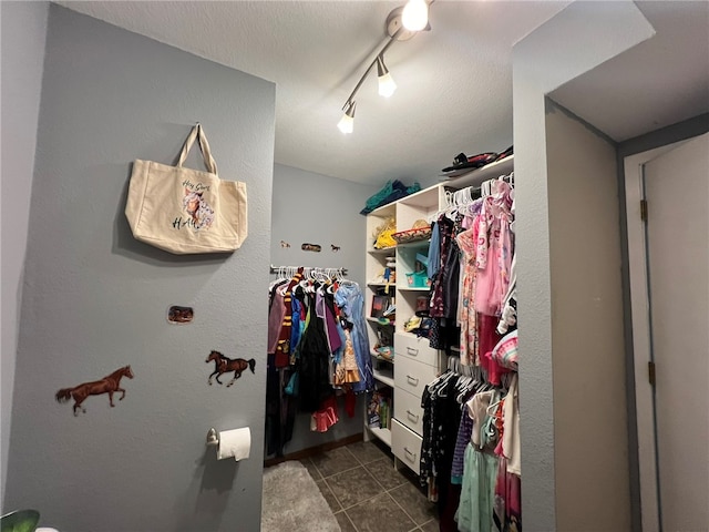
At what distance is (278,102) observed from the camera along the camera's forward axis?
4.63ft

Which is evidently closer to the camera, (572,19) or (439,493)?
(572,19)

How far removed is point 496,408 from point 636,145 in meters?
1.34

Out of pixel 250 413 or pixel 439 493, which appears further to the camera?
pixel 439 493

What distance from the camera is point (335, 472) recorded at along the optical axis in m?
2.01

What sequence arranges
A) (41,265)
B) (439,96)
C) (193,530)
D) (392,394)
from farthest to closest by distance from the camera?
(392,394) > (439,96) > (193,530) > (41,265)

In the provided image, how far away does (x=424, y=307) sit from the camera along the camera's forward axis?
2.12 m

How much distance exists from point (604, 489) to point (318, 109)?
2.12 meters

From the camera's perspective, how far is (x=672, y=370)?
3.40ft

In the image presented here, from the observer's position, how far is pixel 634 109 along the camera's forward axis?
102 centimetres

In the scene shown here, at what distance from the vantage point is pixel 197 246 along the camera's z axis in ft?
3.30

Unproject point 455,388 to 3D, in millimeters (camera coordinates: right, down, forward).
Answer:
(606, 731, 1585)

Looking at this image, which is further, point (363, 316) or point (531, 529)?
point (363, 316)

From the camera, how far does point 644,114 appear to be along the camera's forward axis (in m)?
1.04

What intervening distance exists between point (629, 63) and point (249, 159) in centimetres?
136

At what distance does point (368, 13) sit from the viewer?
36.5 inches

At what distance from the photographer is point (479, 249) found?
136cm

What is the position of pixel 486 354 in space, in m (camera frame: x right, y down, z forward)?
(0.64, 0.42, 1.28)

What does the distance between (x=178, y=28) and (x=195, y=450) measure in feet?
5.22

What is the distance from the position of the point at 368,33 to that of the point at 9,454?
181cm

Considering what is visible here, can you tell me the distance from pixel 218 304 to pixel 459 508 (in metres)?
1.55

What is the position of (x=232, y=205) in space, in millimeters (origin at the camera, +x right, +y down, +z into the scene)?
(-499, -246, 1082)

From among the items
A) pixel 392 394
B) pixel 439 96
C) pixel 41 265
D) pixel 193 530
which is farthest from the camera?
pixel 392 394
